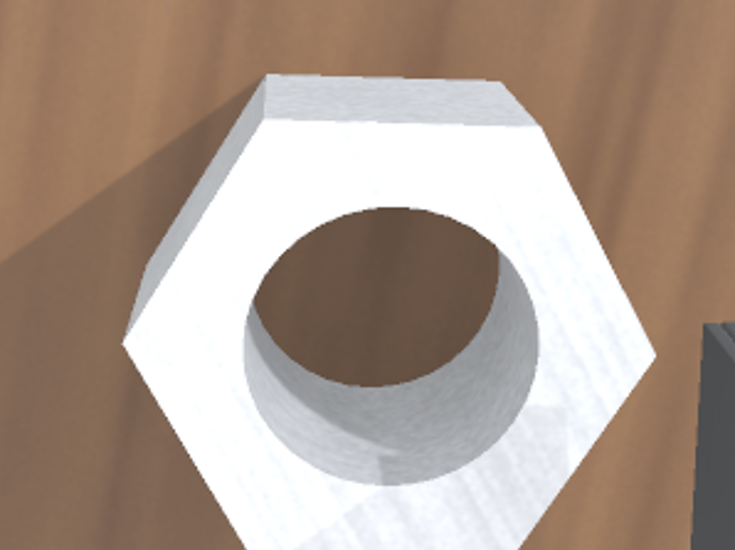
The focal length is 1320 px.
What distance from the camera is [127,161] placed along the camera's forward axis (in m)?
0.12

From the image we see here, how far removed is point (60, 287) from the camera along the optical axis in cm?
12.9

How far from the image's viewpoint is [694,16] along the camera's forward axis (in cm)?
12.4

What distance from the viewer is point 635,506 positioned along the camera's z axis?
140 mm

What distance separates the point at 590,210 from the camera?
0.425ft

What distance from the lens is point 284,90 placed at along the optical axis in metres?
0.12

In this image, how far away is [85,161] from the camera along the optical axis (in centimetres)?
12.5

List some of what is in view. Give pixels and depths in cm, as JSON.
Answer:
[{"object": "nut", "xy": [425, 435], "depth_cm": 12.3}]
